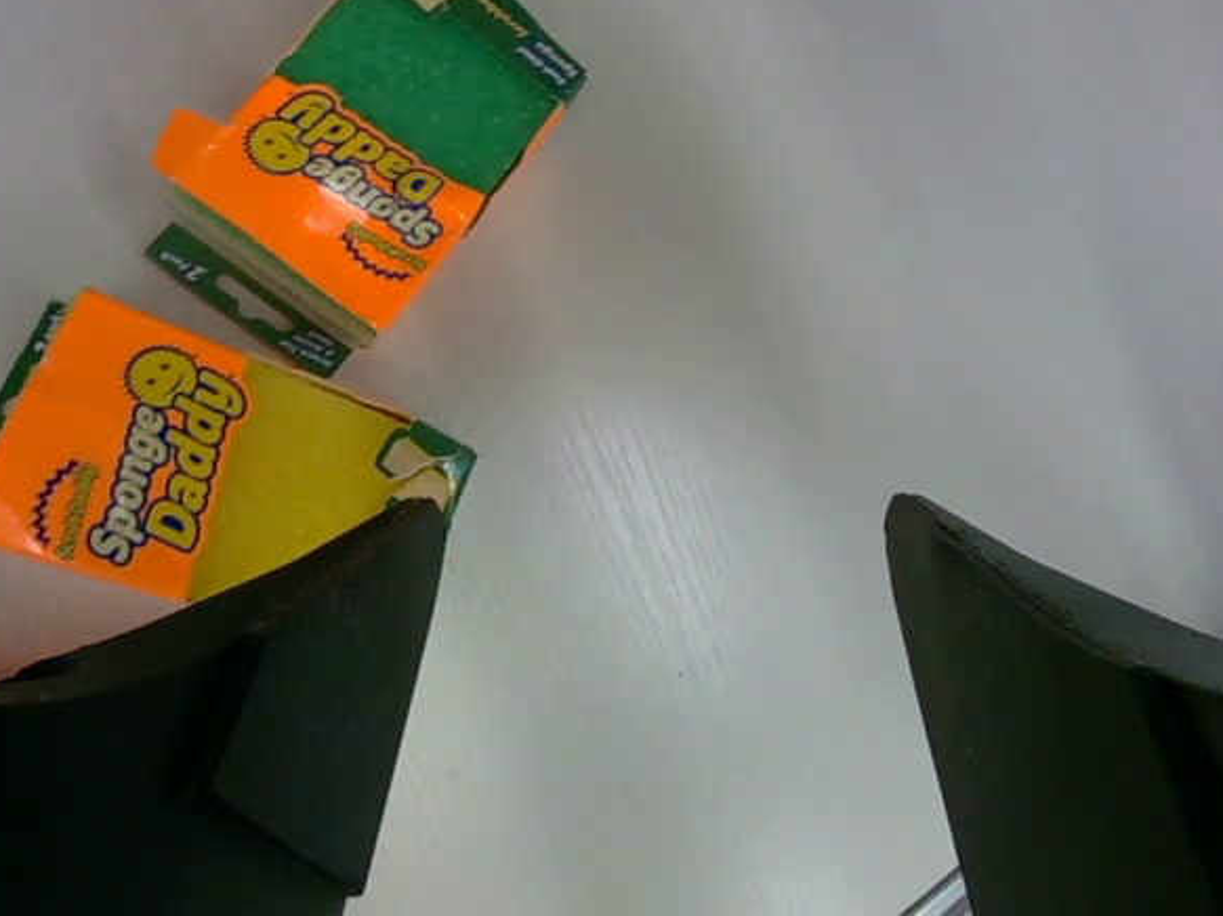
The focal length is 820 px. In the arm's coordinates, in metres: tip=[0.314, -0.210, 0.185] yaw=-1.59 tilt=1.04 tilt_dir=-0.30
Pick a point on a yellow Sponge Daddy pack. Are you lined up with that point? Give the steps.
Yellow Sponge Daddy pack: pixel (167, 463)
Spot straight below the gripper: (469, 511)
Offset right in the image ≈ -0.092 m
Offset up in the image ≈ 0.013 m
Image right, in the arm's axes = (cos(yaw), sin(yaw)) = (cos(-1.59), sin(-1.59)) = (-0.019, -1.000)
Image up, in the arm's axes = (-sin(yaw), cos(yaw)) = (1.000, -0.019)
Move = offset right × image right + offset up × image up = -0.092 × (-0.019, -1.000) + 0.013 × (1.000, -0.019) = (0.015, 0.092) m
Goal = tip + move = (0.314, -0.210) + (0.015, 0.092) = (0.329, -0.118) m
Length of the move = √(0.015² + 0.092²) = 0.093 m
Lined up (within 0.02 m)? 0.093 ≥ 0.02, so no
